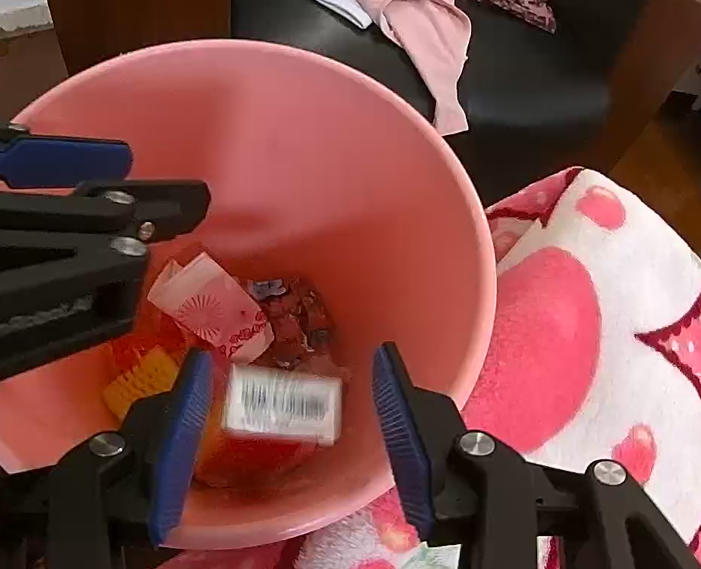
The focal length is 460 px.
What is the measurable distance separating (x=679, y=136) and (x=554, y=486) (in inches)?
64.90

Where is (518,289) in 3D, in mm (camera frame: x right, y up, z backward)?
(78, -3, -204)

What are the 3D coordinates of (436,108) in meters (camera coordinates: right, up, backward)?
(0.103, 0.200, -0.503)

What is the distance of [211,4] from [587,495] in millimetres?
459

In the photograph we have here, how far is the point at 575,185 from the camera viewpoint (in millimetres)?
244

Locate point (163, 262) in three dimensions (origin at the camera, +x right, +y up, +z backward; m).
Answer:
(-0.134, 0.015, -0.315)

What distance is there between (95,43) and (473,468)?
19.21 inches

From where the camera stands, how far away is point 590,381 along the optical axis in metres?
0.190

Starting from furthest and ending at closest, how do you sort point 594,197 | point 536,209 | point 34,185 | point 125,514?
1. point 536,209
2. point 594,197
3. point 34,185
4. point 125,514

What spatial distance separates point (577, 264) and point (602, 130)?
60.3cm

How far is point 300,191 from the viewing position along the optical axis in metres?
0.286

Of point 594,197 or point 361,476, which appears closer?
point 361,476

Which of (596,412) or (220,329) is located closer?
(596,412)

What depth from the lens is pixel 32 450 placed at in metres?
0.123

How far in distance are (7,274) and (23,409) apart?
128mm

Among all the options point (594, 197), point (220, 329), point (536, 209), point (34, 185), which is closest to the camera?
point (34, 185)

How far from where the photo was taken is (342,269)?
314mm

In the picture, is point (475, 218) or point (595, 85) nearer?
point (475, 218)

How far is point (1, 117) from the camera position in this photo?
786 millimetres

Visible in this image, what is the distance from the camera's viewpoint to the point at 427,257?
0.210 metres

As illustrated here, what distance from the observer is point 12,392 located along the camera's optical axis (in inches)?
5.71

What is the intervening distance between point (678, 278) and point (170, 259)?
0.335m

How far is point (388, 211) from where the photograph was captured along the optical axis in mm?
243
